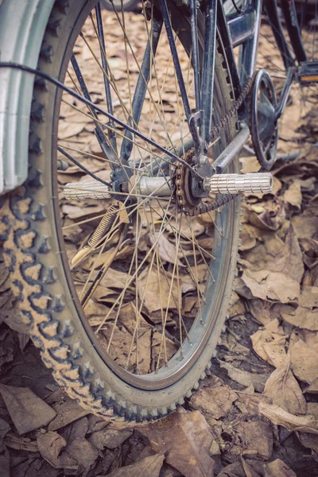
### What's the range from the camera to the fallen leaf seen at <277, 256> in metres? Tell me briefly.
Maybe 1.46 meters.

